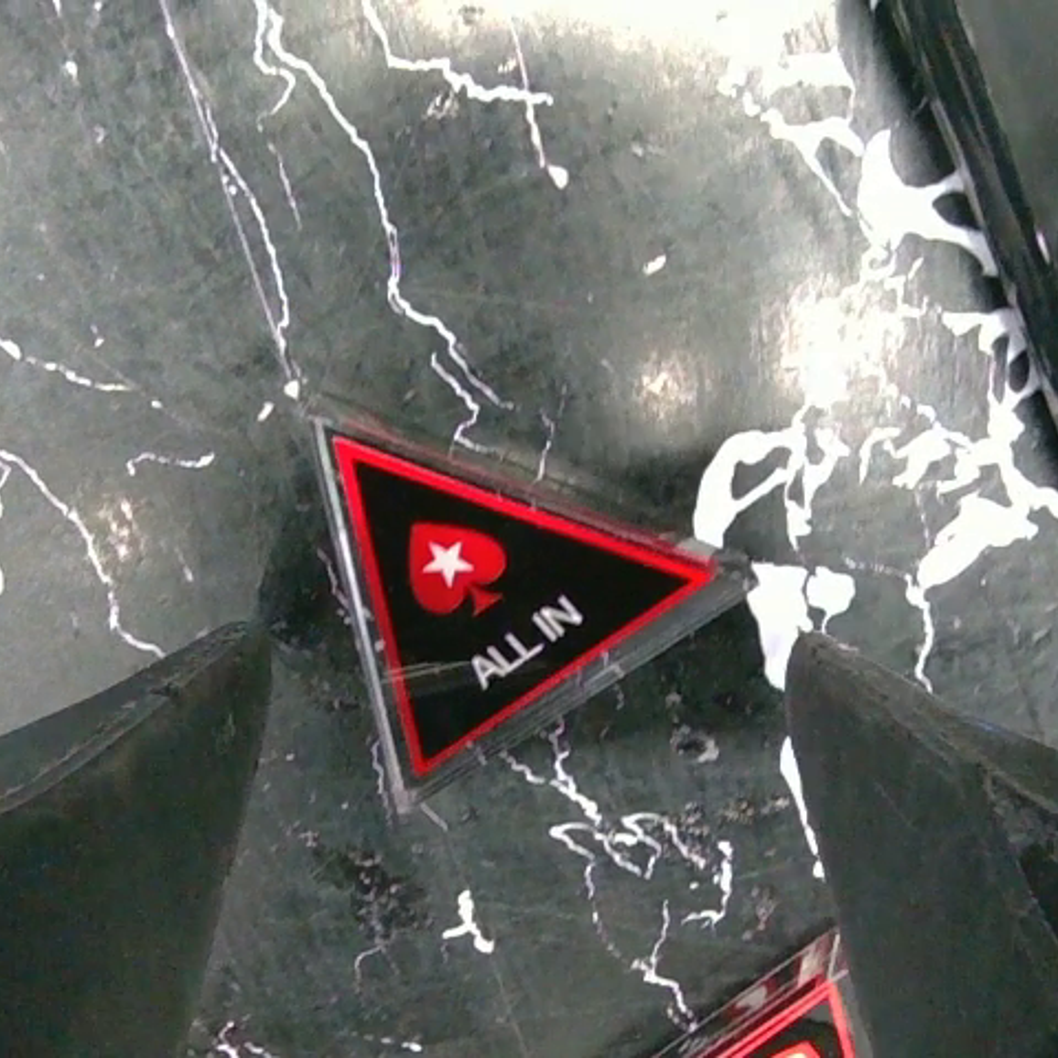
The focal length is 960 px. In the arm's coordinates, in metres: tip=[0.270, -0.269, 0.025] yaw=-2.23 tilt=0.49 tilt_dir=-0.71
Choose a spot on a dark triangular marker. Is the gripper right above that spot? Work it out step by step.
Dark triangular marker: pixel (512, 594)
Spot straight below the gripper: (522, 651)
Gap right in the image ≈ -0.002 m
Gap up in the image ≈ 0.010 m
Image right, in the arm's axes = (cos(yaw), sin(yaw)) = (cos(-2.23), sin(-2.23)) = (-0.612, -0.790)
Image up, in the arm's axes = (-sin(yaw), cos(yaw)) = (0.790, -0.612)
Move = gap right × image right + gap up × image up = -0.002 × (-0.612, -0.790) + 0.010 × (0.790, -0.612) = (0.009, -0.005) m
Target = tip + move = (0.270, -0.269) + (0.009, -0.005) = (0.279, -0.274) m
Length of the move = √(0.009² + (-0.005)²) = 0.010 m
Lined up (within 0.02 m)? 0.010 < 0.02, so yes
